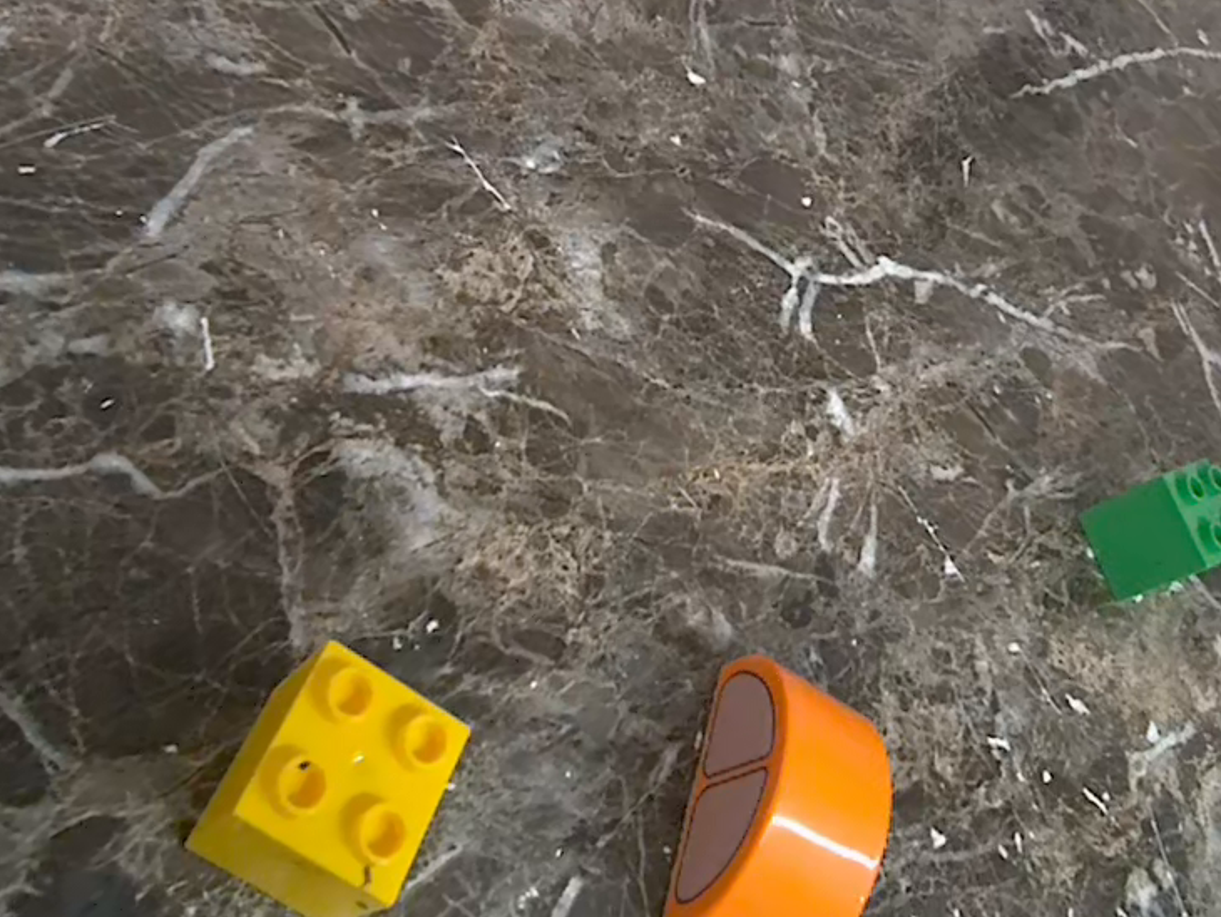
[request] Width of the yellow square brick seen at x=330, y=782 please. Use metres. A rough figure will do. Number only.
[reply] 0.03
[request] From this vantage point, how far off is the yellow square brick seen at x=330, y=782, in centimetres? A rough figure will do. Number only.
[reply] 19
